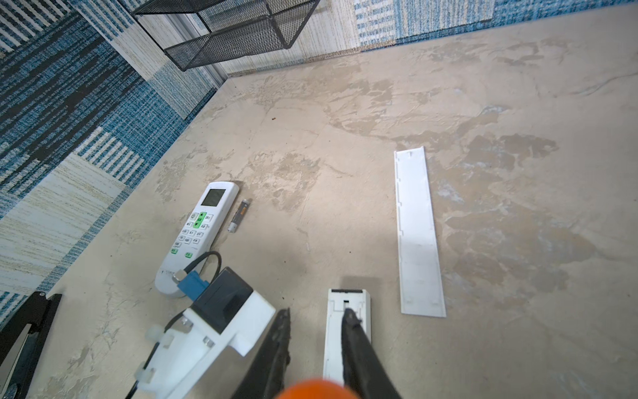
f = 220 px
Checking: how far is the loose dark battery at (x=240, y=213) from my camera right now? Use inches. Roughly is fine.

The loose dark battery at (x=240, y=213) sits about 11in away.

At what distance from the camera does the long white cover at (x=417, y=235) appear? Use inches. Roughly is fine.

8in.

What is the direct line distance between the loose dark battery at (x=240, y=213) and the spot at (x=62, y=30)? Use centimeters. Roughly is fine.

Around 51cm.

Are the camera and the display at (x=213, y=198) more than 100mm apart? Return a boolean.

True

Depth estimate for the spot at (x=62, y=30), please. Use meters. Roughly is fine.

Close to 0.42m.

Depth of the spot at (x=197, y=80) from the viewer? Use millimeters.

Close to 631mm.

